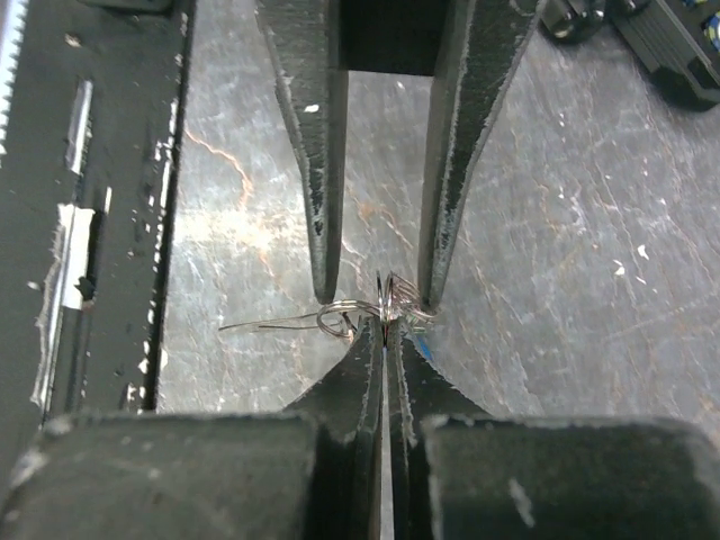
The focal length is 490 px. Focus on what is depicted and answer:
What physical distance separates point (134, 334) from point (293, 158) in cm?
16.5

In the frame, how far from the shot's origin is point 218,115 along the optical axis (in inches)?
14.50

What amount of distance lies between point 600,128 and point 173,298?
0.35 metres

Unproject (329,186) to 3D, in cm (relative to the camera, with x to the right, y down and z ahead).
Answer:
(-0.7, -2.0, 11.8)

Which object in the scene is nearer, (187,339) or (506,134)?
(187,339)

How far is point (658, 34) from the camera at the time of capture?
34.6 centimetres

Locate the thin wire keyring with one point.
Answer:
(351, 318)

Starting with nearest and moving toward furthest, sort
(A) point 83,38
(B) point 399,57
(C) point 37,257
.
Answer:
1. (B) point 399,57
2. (C) point 37,257
3. (A) point 83,38

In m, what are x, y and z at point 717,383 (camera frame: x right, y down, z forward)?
(0.266, 0.084, 0.342)

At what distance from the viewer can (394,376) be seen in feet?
0.33

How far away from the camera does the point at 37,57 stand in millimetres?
368

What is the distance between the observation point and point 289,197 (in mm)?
358

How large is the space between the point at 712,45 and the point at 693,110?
4.7 cm

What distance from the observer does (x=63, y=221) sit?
1.136ft

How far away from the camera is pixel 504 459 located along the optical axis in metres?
0.03

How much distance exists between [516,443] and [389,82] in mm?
380

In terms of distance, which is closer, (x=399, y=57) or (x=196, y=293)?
(x=399, y=57)

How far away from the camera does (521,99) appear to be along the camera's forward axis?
37.9 cm
